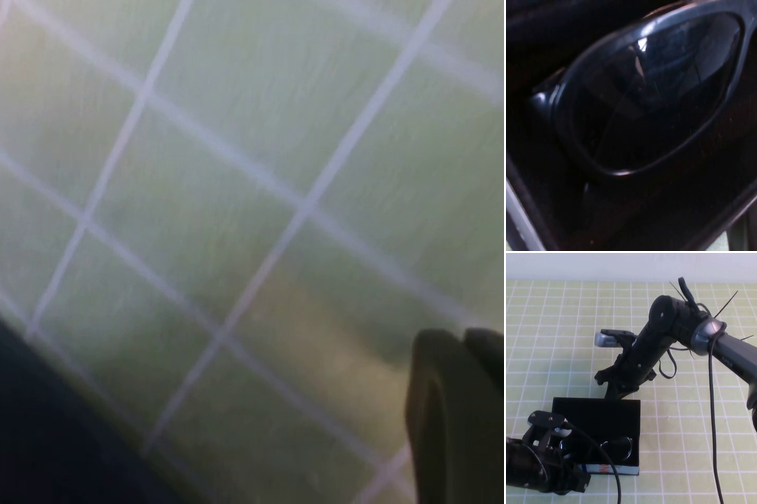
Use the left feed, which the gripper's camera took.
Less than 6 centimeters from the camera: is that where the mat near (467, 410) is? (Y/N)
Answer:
N
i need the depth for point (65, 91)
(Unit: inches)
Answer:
6.4 inches
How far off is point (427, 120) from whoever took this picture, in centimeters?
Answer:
12.5 centimeters
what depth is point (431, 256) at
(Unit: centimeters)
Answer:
12.9 centimeters
